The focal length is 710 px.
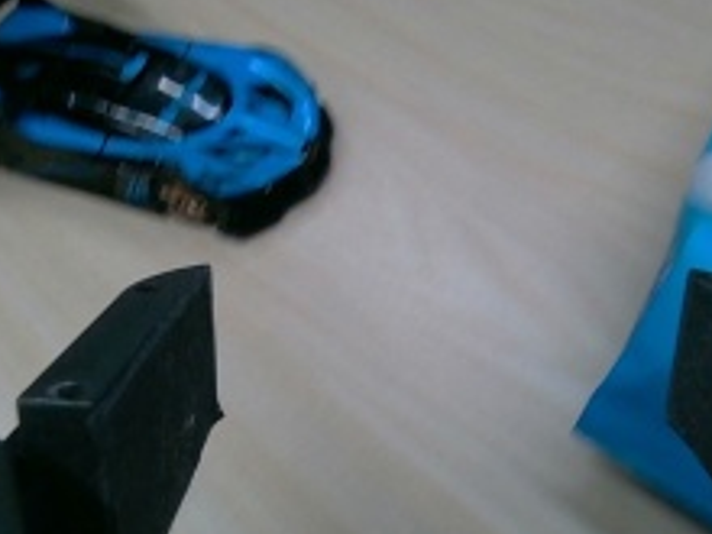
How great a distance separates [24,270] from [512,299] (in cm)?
15.4

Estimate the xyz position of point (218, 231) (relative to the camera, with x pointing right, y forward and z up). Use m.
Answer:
(-0.045, 0.231, 0.012)

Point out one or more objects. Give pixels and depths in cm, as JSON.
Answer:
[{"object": "car", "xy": [127, 114], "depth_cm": 23.3}]

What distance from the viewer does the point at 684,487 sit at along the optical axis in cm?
14.7

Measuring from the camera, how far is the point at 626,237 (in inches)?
8.49

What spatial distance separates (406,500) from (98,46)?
0.626 ft

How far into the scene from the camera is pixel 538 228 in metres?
0.221

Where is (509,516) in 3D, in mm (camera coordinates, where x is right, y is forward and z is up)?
(37, 168, -60)

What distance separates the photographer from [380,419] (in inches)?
7.31

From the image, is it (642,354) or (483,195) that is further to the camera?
(483,195)

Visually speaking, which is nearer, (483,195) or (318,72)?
(483,195)

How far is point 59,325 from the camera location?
21.3 centimetres

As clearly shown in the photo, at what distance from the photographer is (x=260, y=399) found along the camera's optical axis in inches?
7.57

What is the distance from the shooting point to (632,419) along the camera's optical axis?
0.152m

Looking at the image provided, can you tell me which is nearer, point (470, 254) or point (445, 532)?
point (445, 532)

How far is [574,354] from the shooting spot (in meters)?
0.192

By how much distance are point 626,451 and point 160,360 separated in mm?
114

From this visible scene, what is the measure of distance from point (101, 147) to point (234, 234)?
50mm
